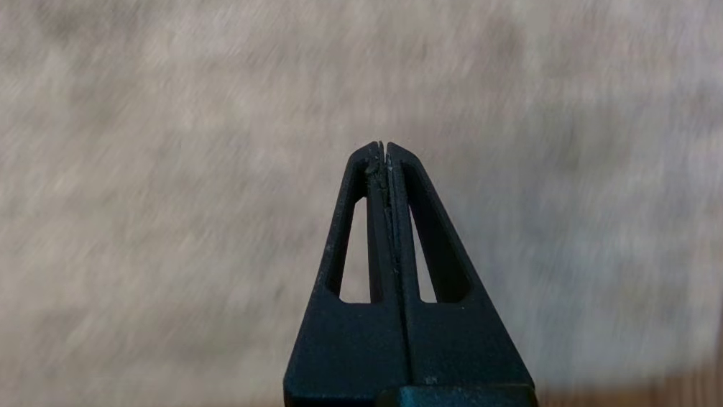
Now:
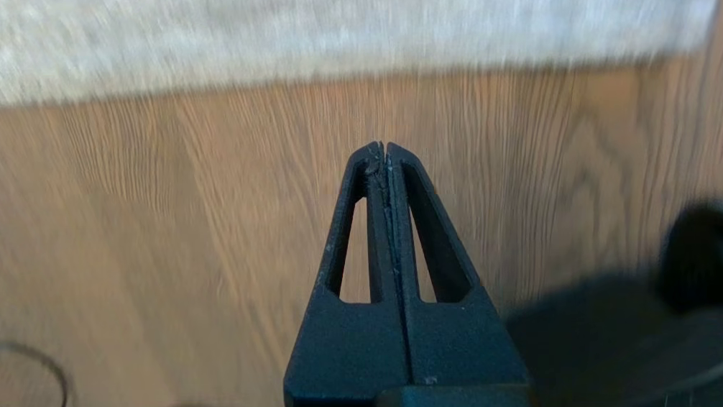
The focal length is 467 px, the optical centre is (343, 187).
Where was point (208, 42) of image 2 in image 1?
[176, 373]
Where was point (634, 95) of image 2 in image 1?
[636, 387]
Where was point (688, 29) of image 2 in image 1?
[683, 341]
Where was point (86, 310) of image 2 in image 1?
out of view
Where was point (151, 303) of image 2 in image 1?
out of view
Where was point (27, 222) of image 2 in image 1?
out of view
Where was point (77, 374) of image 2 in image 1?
out of view
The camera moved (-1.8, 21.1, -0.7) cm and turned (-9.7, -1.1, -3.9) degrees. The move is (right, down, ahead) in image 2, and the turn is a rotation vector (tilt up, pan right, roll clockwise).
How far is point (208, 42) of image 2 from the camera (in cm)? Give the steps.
Same point in image 1: (176, 373)
Lens distortion: small
Corrected for the turn = (176, 373) rotated by (9.7, 1.1, 3.9) degrees = (185, 275)
Shift in y = 275 - 42 = 233 px
Pixels from centre = 275 - 187 = 88 px
Depth = (focal length · move down - pixels from centre · move ahead) / shift = (467 · 21.1 - 88 · (-0.7)) / 233 = (9853.7 - (-61.6)) / 233 = 9915.3 / 233 = 42.6 cm
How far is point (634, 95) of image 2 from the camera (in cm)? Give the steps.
Same point in image 1: (636, 387)
Lens distortion: small
Corrected for the turn = (636, 387) rotated by (9.7, 1.1, 3.9) degrees = (620, 319)
Shift in y = 319 - 95 = 224 px
Pixels from centre = 319 - 187 = 132 px
Depth = (focal length · move down - pixels from centre · move ahead) / shift = (467 · 21.1 - 132 · (-0.7)) / 224 = (9853.7 - (-92.4)) / 224 = 9946.1 / 224 = 44.4 cm
